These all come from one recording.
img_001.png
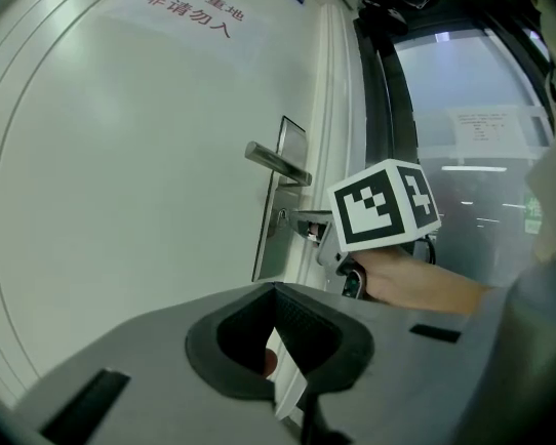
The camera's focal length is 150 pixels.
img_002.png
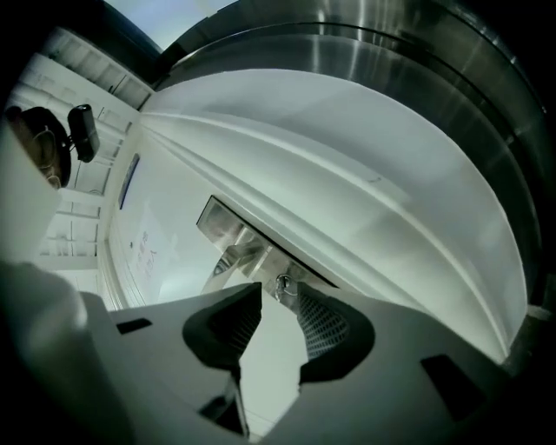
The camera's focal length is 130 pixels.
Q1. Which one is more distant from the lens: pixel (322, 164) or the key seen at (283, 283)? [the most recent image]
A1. key seen at (283, 283)

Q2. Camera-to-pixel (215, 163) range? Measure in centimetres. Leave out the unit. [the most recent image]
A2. 19.4

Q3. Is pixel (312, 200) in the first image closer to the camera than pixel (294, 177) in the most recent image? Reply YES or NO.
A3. NO

